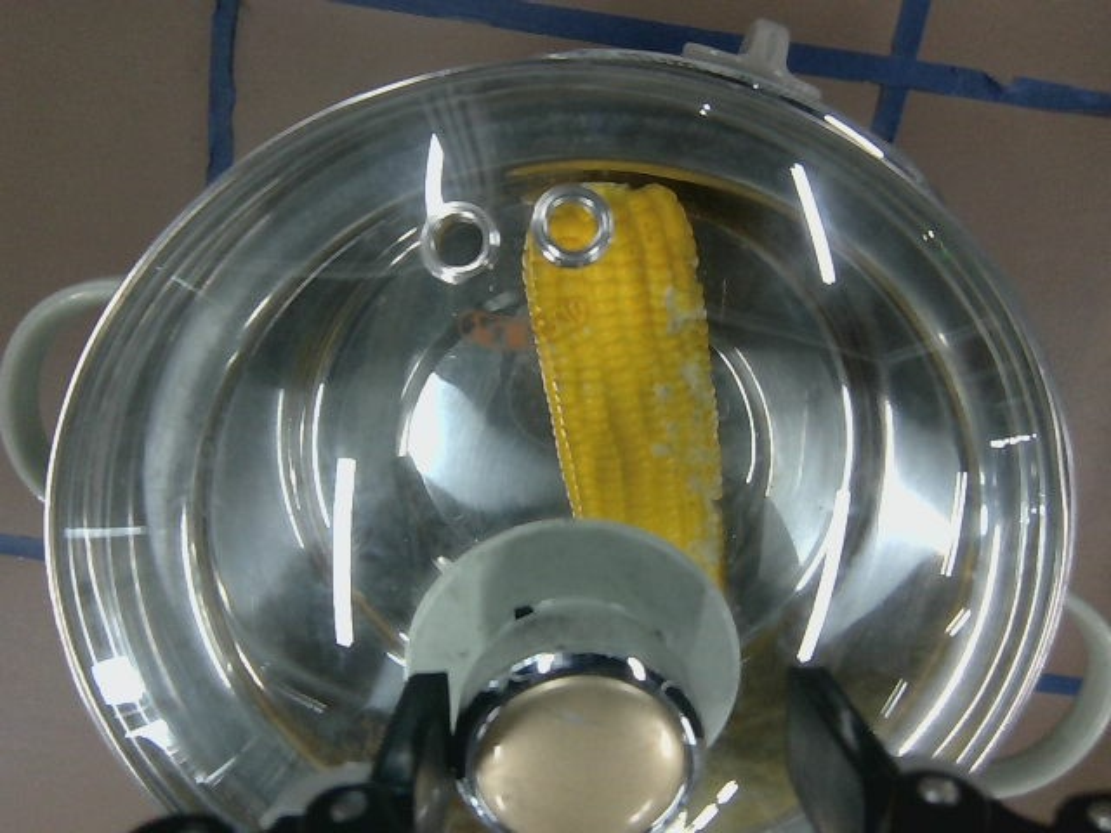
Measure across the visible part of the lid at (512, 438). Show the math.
Actual span: about 23.8 cm
Endpoints: (60, 433), (1065, 445)
Apparent span = sqrt((1065 - 60)^2 + (445 - 433)^2) = 1005 px
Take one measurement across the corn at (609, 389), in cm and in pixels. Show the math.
Actual span: about 4.7 cm
Endpoints: (547, 399), (708, 375)
Apparent span = sqrt((708 - 547)^2 + (399 - 375)^2) = 163 px
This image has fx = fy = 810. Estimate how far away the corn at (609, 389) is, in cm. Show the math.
Distance from the camera = focal length * actual span / apparent span = 810 * 4.7 / 163 = 23.4 cm
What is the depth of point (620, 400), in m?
0.225
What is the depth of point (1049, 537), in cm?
19.8
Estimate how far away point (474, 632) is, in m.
0.159
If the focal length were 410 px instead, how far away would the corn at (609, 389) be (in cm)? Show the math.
Distance from the camera = focal length * actual span / apparent span = 410 * 4.7 / 163 = 11.8 cm
